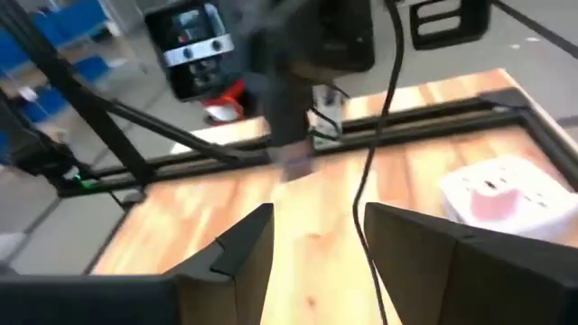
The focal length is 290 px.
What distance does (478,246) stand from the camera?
5.8cm

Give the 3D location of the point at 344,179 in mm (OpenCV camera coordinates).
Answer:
(90, 25, 486)

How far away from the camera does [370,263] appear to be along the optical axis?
0.363m

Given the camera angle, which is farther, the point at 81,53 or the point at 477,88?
the point at 81,53

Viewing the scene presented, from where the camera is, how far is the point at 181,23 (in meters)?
0.167

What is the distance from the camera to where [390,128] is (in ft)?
1.743

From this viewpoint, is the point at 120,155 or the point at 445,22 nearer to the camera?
the point at 445,22

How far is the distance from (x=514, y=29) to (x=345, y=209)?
259.7cm

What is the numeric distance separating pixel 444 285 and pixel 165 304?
54mm

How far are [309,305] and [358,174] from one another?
0.223 meters

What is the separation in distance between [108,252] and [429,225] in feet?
1.974

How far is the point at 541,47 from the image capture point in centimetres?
189.4

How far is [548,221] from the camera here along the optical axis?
0.978ft

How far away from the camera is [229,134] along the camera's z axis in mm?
713

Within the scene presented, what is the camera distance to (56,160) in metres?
0.710

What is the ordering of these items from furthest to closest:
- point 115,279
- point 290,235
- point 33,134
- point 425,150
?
point 33,134, point 425,150, point 290,235, point 115,279

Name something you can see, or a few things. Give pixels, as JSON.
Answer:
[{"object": "thin black cord", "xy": [369, 160]}]

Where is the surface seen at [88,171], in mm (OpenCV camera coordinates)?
(-520, 20, 751)
